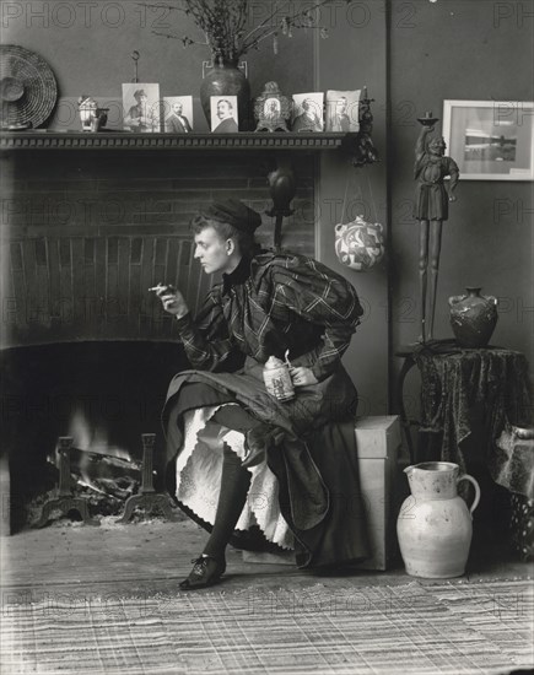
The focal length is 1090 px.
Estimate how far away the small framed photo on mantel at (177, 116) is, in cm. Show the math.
Edge pixels: (178, 95), (178, 133)
True size: about 15.2 cm
Size in the image = 133 - 95 = 38 px
Distance from the camera = focal length * true size / size in the image = 1090 * 15.2 / 38 = 436.0 cm
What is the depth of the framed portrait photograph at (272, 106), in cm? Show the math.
Edge pixels: (272, 81), (272, 132)
True size: about 20.6 cm
Size in the image = 132 - 81 = 51 px
Distance from the camera = focal length * true size / size in the image = 1090 * 20.6 / 51 = 440.3 cm
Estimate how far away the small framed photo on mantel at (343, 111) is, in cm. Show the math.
Edge pixels: (343, 90), (343, 133)
True size: about 17.4 cm
Size in the image = 133 - 90 = 43 px
Distance from the camera = focal length * true size / size in the image = 1090 * 17.4 / 43 = 441.1 cm
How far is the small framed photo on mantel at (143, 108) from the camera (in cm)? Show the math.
Edge pixels: (141, 82), (141, 132)
True size: about 20.1 cm
Size in the image = 132 - 82 = 50 px
Distance from the camera = focal length * true size / size in the image = 1090 * 20.1 / 50 = 438.2 cm
